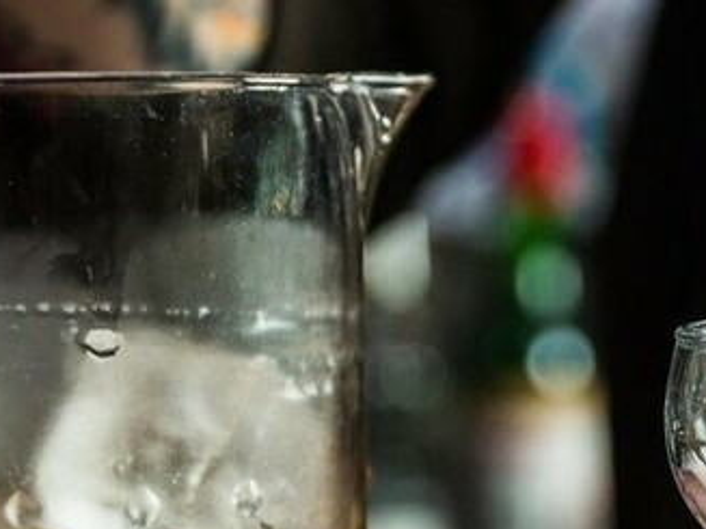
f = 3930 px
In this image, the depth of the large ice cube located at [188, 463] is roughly 57.0 centimeters.
